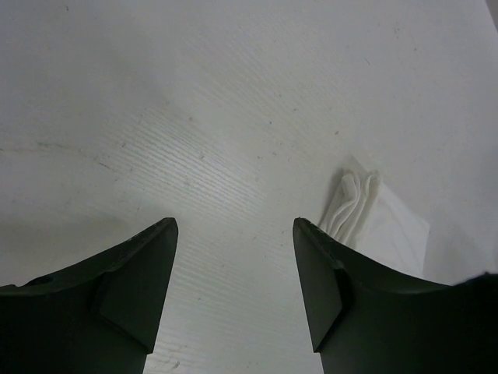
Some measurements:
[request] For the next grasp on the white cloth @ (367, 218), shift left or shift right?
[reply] To center on the white cloth @ (367, 218), the arm must translate right.
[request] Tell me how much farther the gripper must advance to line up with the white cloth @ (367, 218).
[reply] The fingertips would draw level with the white cloth @ (367, 218) after a forward move of 9.5cm.
